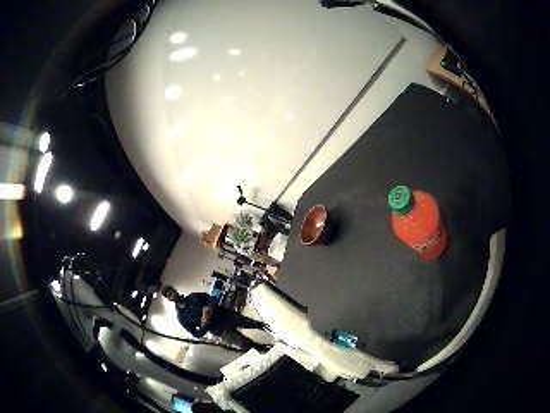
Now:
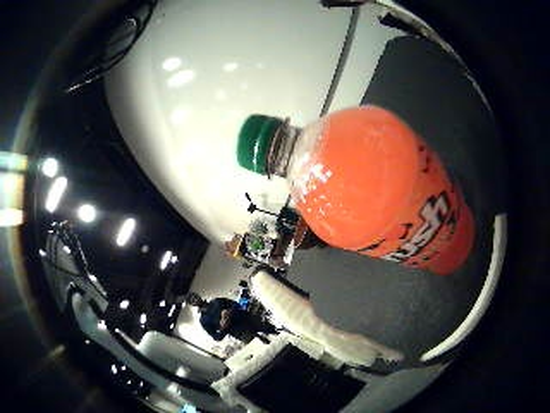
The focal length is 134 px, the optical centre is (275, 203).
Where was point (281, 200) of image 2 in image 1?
[271, 195]
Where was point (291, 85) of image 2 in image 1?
[314, 93]
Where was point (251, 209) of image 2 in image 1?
[240, 201]
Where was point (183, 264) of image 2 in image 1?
[154, 251]
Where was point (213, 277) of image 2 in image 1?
[185, 267]
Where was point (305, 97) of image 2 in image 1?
[323, 107]
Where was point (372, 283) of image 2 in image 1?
[383, 269]
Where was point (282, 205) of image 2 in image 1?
[272, 200]
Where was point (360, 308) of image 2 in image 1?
[375, 287]
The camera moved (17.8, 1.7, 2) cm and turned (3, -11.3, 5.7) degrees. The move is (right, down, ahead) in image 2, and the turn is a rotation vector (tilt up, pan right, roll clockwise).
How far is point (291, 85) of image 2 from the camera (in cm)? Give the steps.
Same point in image 1: (314, 93)
Lens distortion: too large to triangulate
Depth ≈ 52.1 cm
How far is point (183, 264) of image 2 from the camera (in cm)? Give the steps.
Same point in image 1: (154, 251)
Lens distortion: too large to triangulate
Depth ≈ 404.0 cm
